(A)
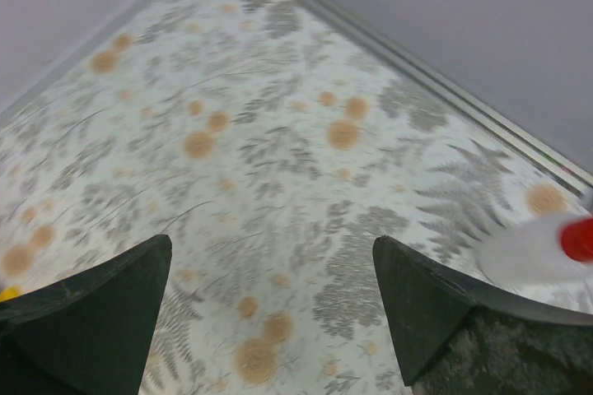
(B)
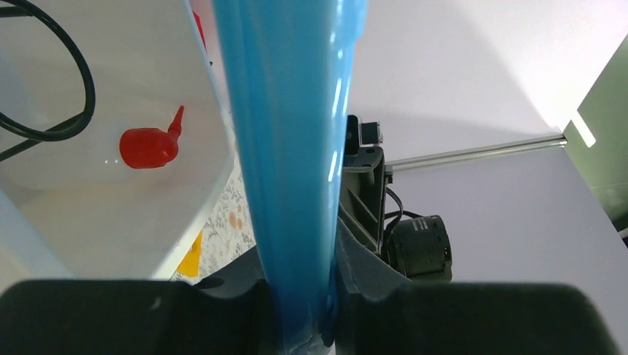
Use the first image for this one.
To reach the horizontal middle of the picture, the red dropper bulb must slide left.
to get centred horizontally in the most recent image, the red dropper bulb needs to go right.
